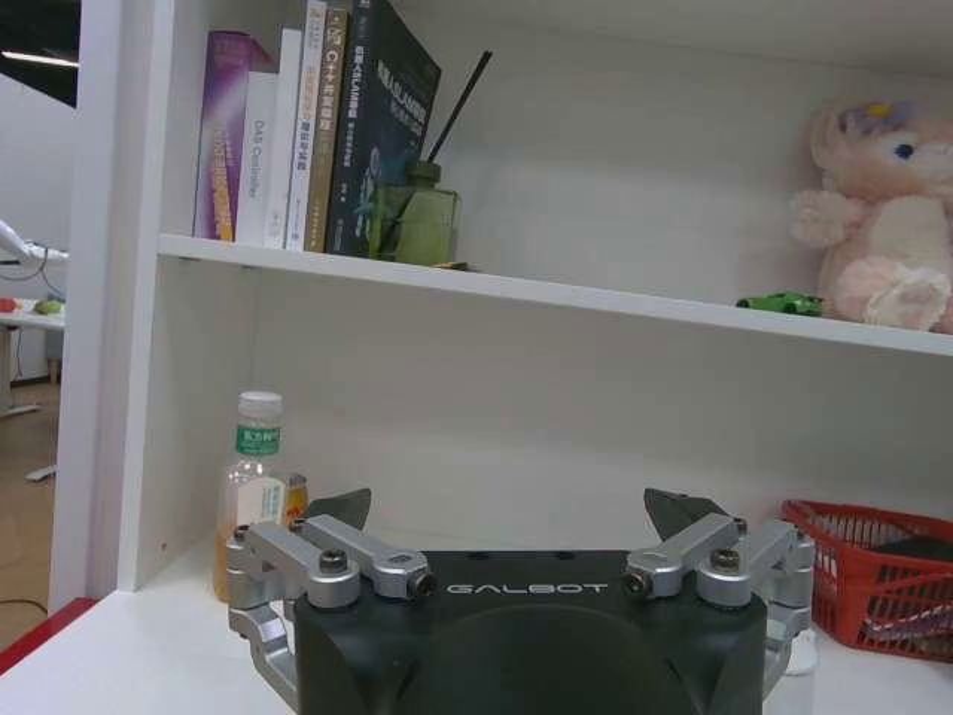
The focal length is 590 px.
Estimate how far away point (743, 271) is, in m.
0.756
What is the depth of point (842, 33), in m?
0.650
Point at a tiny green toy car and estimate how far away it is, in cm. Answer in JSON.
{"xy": [795, 304], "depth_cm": 56.9}
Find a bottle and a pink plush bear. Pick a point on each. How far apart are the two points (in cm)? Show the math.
Bottle: at (253, 490), depth ≈ 56.1 cm
Pink plush bear: at (882, 215), depth ≈ 64.6 cm
Difference in the image plane ≈ 72.4 cm
Depth difference = 64.6 − 56.1 = 8.5 cm
Distance = √(difference in the image plane² + depth difference²) = √(72.4² + 8.5²) = 72.9 cm
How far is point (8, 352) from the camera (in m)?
3.490
